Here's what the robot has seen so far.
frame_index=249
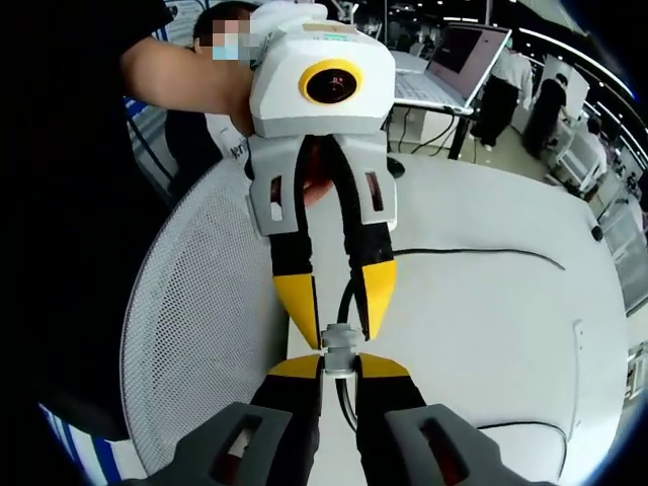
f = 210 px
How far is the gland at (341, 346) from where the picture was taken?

roughly 10.8 centimeters

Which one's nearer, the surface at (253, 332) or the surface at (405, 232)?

the surface at (253, 332)

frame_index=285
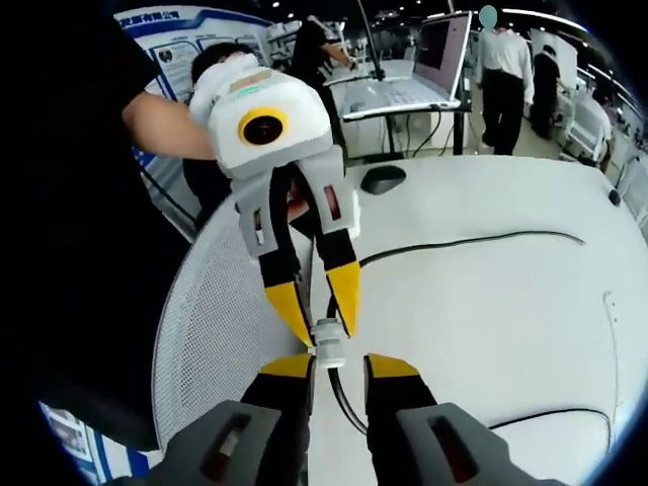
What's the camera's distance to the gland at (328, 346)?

roughly 12.0 centimeters

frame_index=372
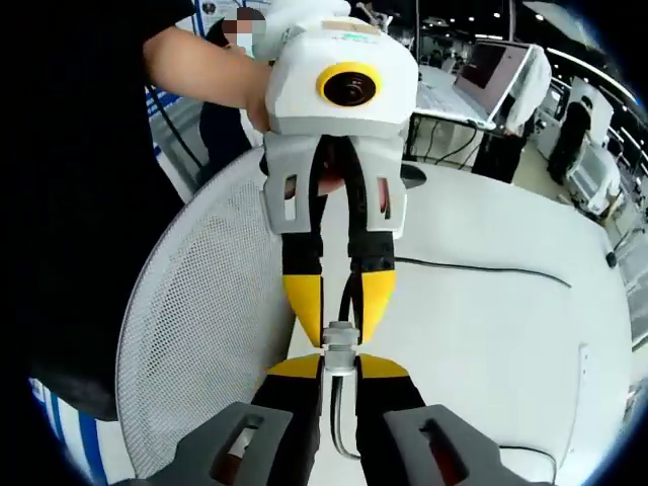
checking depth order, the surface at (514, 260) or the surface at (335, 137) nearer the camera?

the surface at (335, 137)

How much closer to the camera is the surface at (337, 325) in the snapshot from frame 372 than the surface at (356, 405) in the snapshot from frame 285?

9.4 centimeters

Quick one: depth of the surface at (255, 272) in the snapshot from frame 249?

roughly 27.4 centimeters

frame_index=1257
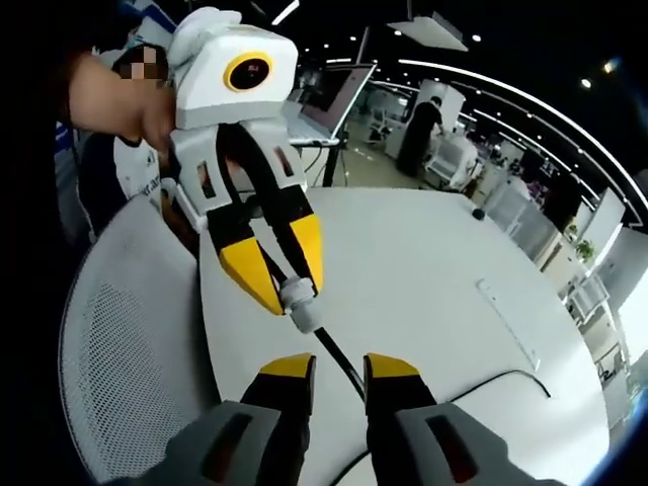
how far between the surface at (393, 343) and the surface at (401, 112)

roughly 553.3 centimeters

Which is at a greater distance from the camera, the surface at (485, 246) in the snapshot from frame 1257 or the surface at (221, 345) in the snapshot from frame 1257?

the surface at (485, 246) in the snapshot from frame 1257

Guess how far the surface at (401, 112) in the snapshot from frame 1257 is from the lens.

roughly 425.7 centimeters

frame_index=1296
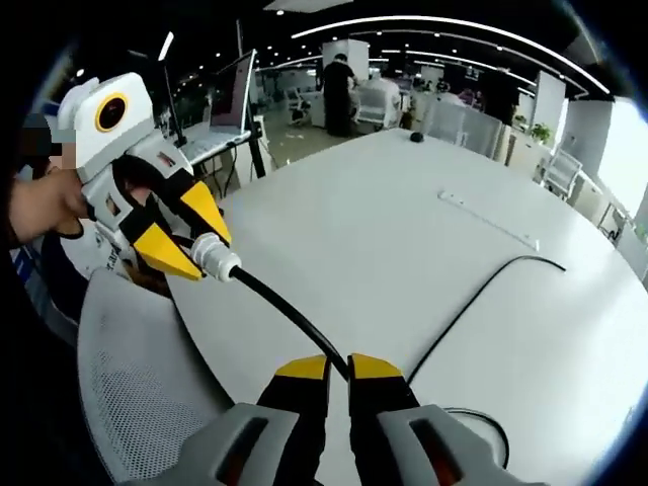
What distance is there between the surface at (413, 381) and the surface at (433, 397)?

roughly 3.4 centimeters

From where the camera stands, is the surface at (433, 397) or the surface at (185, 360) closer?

the surface at (433, 397)

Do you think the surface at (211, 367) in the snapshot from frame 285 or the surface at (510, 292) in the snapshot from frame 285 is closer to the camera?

the surface at (211, 367) in the snapshot from frame 285

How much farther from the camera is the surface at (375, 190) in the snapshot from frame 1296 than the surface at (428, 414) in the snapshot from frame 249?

45.0 centimeters

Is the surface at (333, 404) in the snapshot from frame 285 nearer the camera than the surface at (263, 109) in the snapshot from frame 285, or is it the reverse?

the surface at (263, 109) in the snapshot from frame 285

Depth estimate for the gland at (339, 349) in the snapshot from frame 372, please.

roughly 11.0 centimeters

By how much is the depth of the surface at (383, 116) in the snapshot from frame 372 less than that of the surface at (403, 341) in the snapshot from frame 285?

15.7 centimeters

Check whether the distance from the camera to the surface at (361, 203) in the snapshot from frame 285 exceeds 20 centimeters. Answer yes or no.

yes

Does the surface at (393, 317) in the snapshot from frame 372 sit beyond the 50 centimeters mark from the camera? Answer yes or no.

no

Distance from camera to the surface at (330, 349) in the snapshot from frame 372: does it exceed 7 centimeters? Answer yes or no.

yes

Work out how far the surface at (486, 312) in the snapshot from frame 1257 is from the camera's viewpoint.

roughly 38.5 centimeters

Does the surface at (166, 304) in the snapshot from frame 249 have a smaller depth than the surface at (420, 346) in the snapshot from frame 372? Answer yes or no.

yes

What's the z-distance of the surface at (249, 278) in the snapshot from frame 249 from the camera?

roughly 26.4 centimeters

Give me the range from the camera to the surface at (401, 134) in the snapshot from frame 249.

roughly 169.7 centimeters

